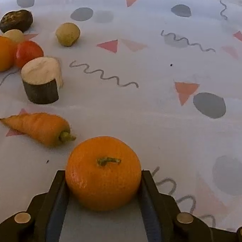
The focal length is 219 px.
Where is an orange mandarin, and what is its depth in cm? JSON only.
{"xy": [103, 172], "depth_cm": 9.7}
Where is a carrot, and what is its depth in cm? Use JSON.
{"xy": [40, 128], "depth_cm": 13.7}
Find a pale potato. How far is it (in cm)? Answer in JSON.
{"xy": [67, 34], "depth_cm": 21.4}
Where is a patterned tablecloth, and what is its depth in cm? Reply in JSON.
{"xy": [214, 68], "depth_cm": 19.8}
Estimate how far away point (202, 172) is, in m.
0.13
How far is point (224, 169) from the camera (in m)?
0.13
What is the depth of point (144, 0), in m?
0.27
